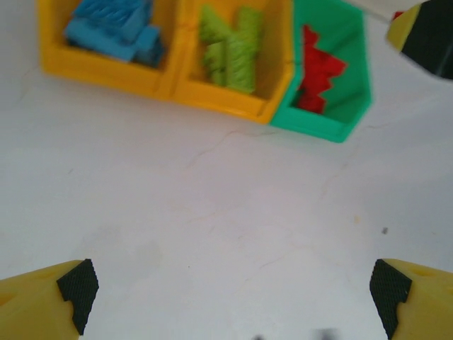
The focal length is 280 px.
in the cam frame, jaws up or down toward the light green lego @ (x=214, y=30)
Up

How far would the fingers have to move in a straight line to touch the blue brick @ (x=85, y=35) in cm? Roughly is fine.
28 cm

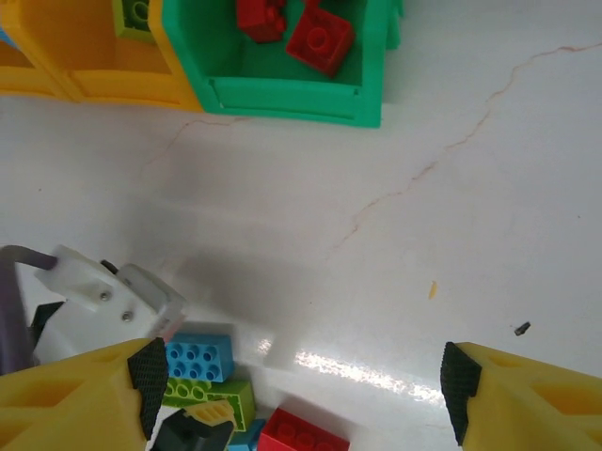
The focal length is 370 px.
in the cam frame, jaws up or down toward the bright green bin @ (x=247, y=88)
Up

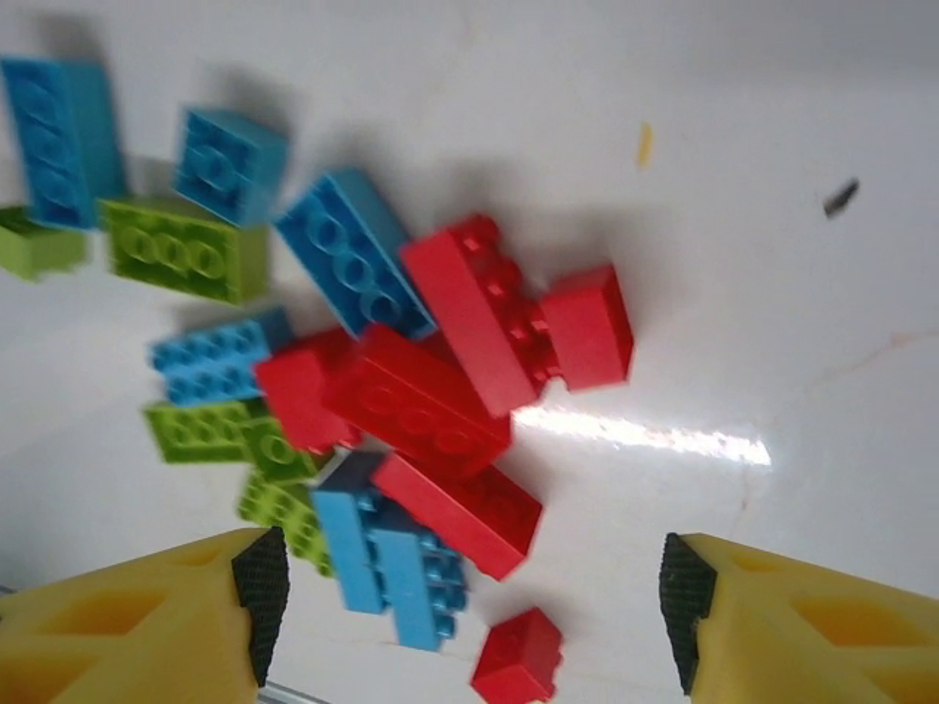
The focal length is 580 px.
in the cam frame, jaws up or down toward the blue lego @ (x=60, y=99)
Up

